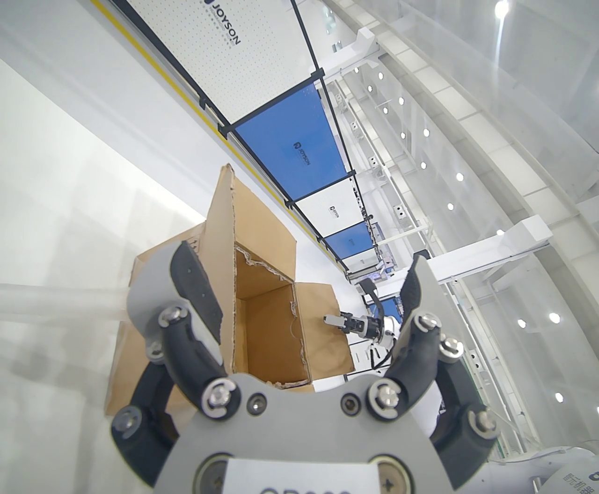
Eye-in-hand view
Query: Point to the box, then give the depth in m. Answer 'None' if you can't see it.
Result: [304, 285], 0.58 meters
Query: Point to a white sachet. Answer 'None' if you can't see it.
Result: None
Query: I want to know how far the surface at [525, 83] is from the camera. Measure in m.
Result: The estimated depth of the surface at [525, 83] from the camera is 3.32 meters.
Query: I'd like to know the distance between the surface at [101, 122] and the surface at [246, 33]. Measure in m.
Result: Going straight from the surface at [101, 122] to the surface at [246, 33] covers 1.33 meters.
